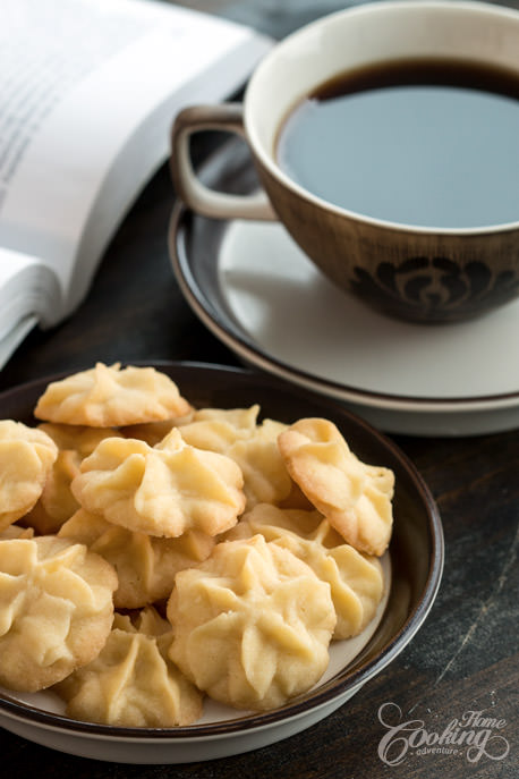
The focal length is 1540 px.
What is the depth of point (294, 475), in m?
0.40
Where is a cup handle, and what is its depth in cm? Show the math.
Position in the image: (189, 177)
Endpoints: (189, 107), (231, 218)
Span in the image = √((231 − 189)² + (218 − 107)²) = 119 px
True span ≈ 3.9 cm
Depth = focal length × true span ÷ span in the image = 1540 × 3.9 ÷ 119 = 50.5 cm
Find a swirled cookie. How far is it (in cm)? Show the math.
Position in the image: (252, 624)
Endpoints: (215, 547), (288, 699)
Span in the image = √((288 − 215)² + (699 − 547)²) = 169 px
True span ≈ 4.1 cm
Depth = focal length × true span ÷ span in the image = 1540 × 4.1 ÷ 169 = 37.4 cm
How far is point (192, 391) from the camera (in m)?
0.45
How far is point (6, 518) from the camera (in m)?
0.39
